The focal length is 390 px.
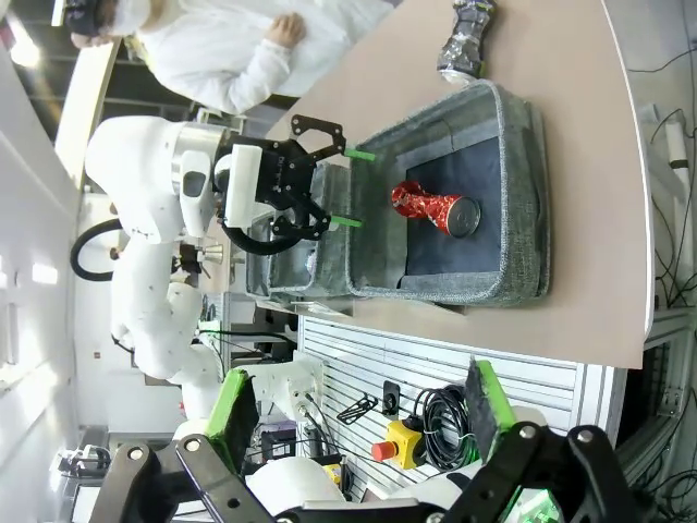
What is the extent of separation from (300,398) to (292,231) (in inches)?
30.92

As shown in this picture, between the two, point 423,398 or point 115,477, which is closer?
point 115,477

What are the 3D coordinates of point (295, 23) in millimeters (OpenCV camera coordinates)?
(-140, -646, 892)

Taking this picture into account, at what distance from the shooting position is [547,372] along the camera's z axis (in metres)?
0.507

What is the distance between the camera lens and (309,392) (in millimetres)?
1125

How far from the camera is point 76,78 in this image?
428.0 cm

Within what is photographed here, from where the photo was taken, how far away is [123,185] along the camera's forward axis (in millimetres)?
407

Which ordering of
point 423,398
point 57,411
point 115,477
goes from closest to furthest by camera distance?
point 115,477, point 423,398, point 57,411

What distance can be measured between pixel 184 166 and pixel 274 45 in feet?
2.316

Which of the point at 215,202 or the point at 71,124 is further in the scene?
the point at 71,124

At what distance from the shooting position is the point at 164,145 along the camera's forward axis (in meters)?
0.397

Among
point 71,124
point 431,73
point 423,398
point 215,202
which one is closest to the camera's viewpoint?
point 215,202

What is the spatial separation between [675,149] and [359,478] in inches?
50.50

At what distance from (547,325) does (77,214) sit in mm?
6073

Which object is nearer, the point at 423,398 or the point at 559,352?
the point at 559,352

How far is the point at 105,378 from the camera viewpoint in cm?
501.0

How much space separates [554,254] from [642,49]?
1.154 metres

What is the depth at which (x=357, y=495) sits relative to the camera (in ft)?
2.966

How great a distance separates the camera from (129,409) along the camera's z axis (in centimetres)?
519.8

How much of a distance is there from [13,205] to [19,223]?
24.5 centimetres

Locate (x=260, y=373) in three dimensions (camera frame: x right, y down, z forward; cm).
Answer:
(-26.1, 30.7, 112.0)

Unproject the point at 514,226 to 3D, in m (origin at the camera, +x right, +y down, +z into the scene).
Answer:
(0.152, -0.040, 0.340)

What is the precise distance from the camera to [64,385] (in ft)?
13.382
